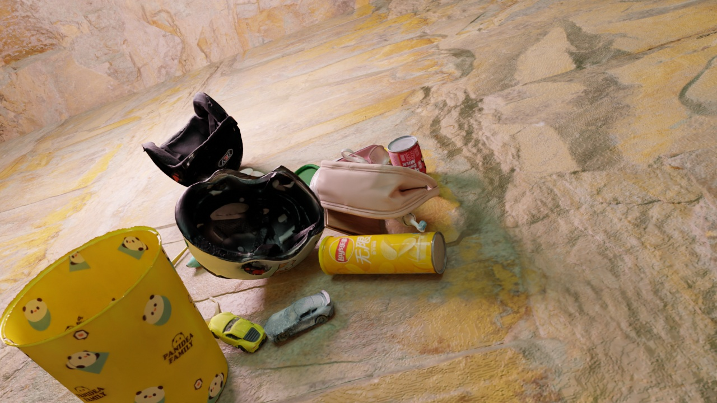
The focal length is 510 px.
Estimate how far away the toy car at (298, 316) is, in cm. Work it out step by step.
Edges: (265, 332), (331, 301)
True size across the line of sight ≈ 12.0 cm
Apparent size = √((331 - 265)² + (332 - 301)²) = 73 px
Distance from the camera = focal length · true size / apparent size = 510 · 12.0 / 73 = 83.8 cm
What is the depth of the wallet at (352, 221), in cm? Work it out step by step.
Edges: (325, 218), (386, 231)
True size across the line of sight ≈ 12.0 cm
Apparent size = √((386 - 325)² + (231 - 218)²) = 62 px
Distance from the camera = focal length · true size / apparent size = 510 · 12.0 / 62 = 98.7 cm
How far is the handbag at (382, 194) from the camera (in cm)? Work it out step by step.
Edges: (311, 180), (438, 195)
True size across the line of sight ≈ 24.2 cm
Apparent size = √((438 - 311)² + (195 - 180)²) = 128 px
Distance from the camera = focal length · true size / apparent size = 510 · 24.2 / 128 = 96.4 cm
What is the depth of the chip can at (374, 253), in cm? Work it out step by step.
Edges: (318, 253), (446, 253)
True size across the line of sight ≈ 21.9 cm
Apparent size = 446 - 318 = 128 px
Distance from the camera = focal length · true size / apparent size = 510 · 21.9 / 128 = 87.3 cm
